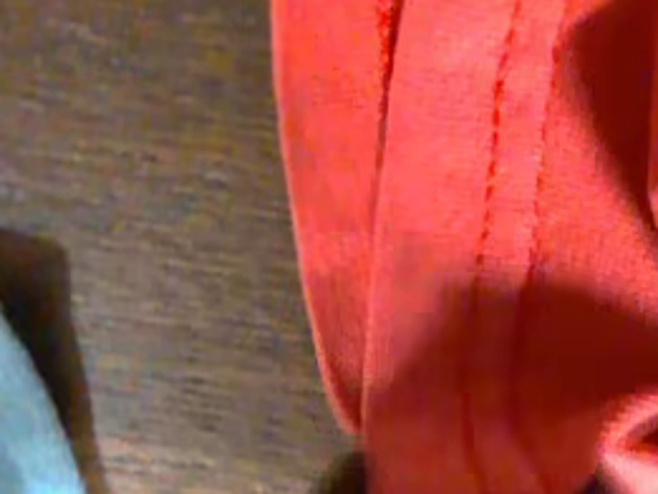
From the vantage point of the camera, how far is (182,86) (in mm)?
96

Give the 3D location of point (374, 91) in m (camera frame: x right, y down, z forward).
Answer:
(0.005, -0.017, 0.089)

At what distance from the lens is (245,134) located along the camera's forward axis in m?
0.10

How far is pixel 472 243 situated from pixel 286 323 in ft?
0.09

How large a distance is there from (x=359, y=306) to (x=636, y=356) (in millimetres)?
32

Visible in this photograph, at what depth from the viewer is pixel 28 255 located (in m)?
0.10

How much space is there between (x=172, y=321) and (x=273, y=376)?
0.045 ft

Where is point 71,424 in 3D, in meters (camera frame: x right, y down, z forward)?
(-0.030, 0.021, 0.108)

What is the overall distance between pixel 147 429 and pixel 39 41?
48 mm

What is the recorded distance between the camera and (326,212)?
9.2 cm

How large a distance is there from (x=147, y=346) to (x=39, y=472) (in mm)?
19

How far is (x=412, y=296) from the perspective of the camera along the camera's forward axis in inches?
3.59

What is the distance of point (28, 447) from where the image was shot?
104mm

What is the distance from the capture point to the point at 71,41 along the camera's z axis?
9.6cm

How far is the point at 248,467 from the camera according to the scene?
108 mm

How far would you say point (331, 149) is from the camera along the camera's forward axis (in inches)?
3.57

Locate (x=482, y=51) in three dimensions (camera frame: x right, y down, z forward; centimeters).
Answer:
(1.7, -2.1, 8.6)
